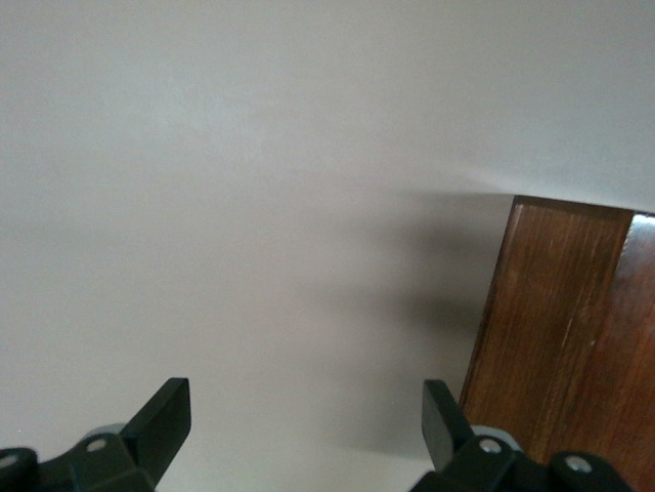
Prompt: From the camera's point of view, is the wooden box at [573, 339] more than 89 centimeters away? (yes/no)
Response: No.

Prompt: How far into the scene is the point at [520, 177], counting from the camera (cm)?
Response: 51.5

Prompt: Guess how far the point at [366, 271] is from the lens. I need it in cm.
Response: 54.0

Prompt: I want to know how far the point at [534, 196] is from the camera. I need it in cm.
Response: 47.5

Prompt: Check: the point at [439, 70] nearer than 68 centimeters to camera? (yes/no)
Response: Yes.

